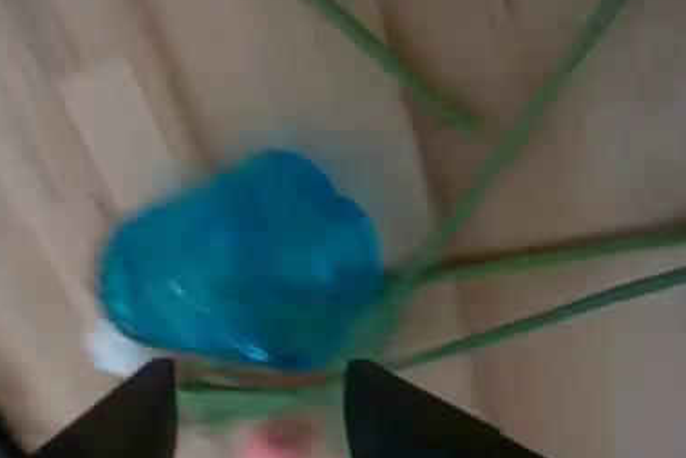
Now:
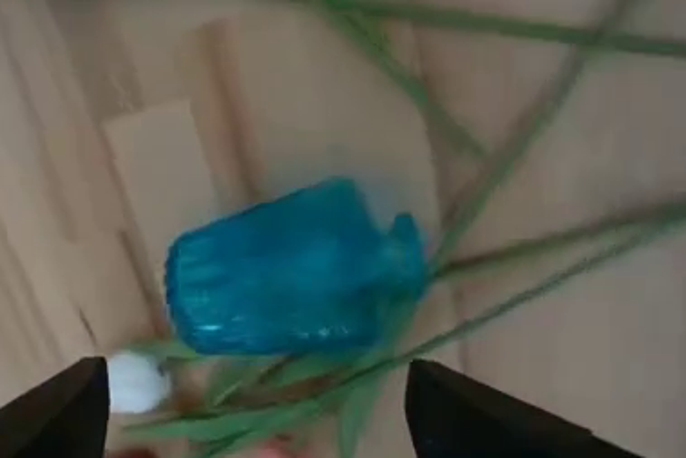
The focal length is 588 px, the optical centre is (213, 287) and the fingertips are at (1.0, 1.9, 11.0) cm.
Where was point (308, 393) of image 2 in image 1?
[285, 386]
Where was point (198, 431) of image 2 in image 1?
[198, 400]
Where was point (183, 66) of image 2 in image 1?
[113, 16]
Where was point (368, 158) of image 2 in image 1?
[333, 123]
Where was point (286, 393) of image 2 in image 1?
[271, 380]
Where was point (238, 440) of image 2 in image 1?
[236, 417]
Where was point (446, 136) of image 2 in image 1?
[426, 102]
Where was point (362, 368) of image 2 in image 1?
[334, 370]
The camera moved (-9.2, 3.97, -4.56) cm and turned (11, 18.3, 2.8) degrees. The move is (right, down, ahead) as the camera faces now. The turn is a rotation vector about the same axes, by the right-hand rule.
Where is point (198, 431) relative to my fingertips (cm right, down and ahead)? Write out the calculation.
Same point in image 1: (198, 400)
Lens distortion: small
Corrected for the turn = (198, 400) rotated by (-11, -18.3, -2.8) degrees = (4, 541)
Disparity in x = 4 - 198 = -194 px
Pixels from centre = 4 - 213 = -209 px
Depth = (focal length * move right - pixels from centre * move ahead) / disparity = (588 * (-9.2) - (-209) * (-4.56)) / (-194) = (-5409.6 - 953.04) / (-194) = -6362.64 / (-194) = 32.8 cm
Right of the camera = (x - centre x) * depth / focal length = (198 - 213) * 32.8 / 588 = -0.8 cm
Down from the camera = (y - centre y) * depth / focal length = (431 - 287) * 32.8 / 588 = 8.0 cm
From the fingertips = (right, down, depth) - fingertips = (-0.8, 8.0, 32.8) - (1.0, 1.9, 11.0) = (-1.8, 6.1, 21.8) cm
Between the fingers? no
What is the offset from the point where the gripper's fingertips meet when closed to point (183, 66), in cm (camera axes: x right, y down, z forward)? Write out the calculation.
Same point in image 1: (113, 16)
Lens distortion: small
Corrected for the turn = (113, 16) rotated by (-11, -18.3, -2.8) degrees = (-96, 132)
Disparity in x = -96 - 183 = -279 px
Pixels from centre = -96 - 213 = -309 px
Depth = (focal length * move right - pixels from centre * move ahead) / disparity = (588 * (-9.2) - (-309) * (-4.56)) / (-279) = (-5409.6 - 1409.04) / (-279) = -6818.64 / (-279) = 24.4 cm
Right of the camera = (x - centre x) * depth / focal length = (183 - 213) * 24.4 / 588 = -1.2 cm
Down from the camera = (y - centre y) * depth / focal length = (66 - 287) * 24.4 / 588 = -9.2 cm
From the fingertips = (right, down, depth) - fingertips = (-1.2, -9.2, 24.4) - (1.0, 1.9, 11.0) = (-2.2, -11.1, 13.4) cm
Between the fingers? no
